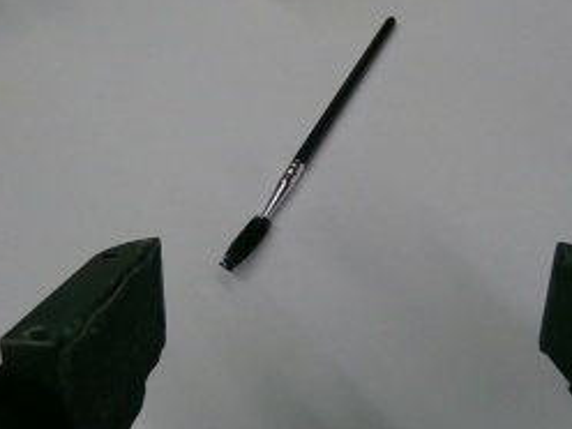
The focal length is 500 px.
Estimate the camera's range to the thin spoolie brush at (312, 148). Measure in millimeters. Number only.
209
